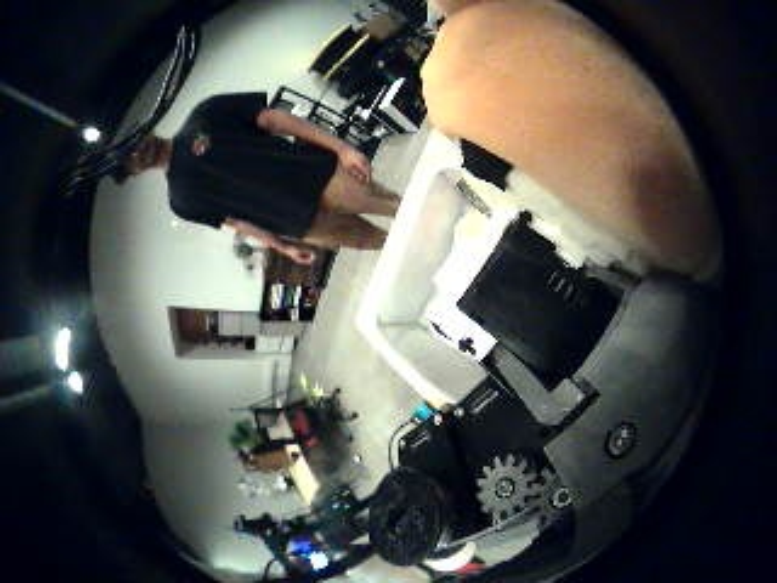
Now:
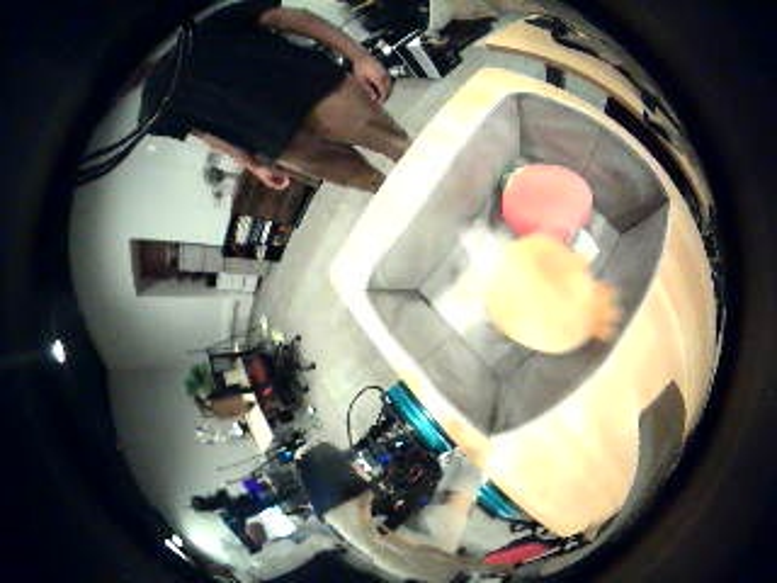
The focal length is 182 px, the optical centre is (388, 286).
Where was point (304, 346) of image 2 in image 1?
[345, 397]
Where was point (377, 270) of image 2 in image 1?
[382, 308]
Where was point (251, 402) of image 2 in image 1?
[295, 452]
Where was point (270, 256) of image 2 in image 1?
[304, 317]
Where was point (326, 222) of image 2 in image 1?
[349, 281]
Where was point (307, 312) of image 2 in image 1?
[343, 365]
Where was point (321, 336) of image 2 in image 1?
[360, 386]
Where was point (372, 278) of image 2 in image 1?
[379, 314]
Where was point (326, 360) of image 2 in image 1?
[367, 408]
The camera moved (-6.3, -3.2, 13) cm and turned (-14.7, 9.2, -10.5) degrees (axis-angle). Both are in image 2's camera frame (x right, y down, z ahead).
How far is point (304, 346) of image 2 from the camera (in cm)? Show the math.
Same point in image 1: (345, 397)
Lens distortion: too large to triangulate
Estimated depth ~ 196.3 cm
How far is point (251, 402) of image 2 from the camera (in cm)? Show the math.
Same point in image 1: (295, 452)
Lens distortion: too large to triangulate
Estimated depth ~ 144.5 cm
